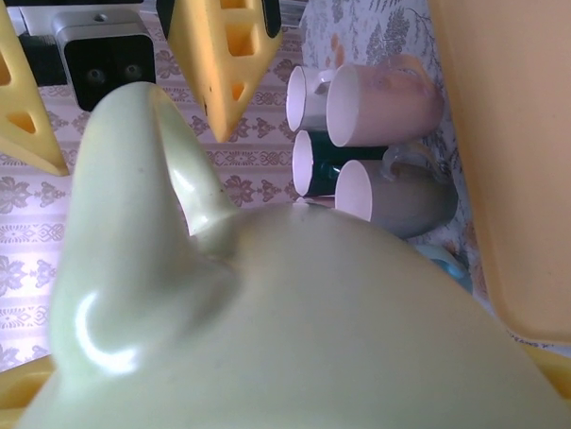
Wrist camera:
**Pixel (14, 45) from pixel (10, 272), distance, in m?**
That's roughly 0.676 m.

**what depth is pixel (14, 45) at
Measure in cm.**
It's 8.7 cm away.

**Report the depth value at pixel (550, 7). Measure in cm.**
Approximately 25.8 cm.

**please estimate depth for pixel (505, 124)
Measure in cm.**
Pixel (505, 124) sits about 29.6 cm away.

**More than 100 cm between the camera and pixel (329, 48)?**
nope

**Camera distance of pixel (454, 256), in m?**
0.363 m or so.

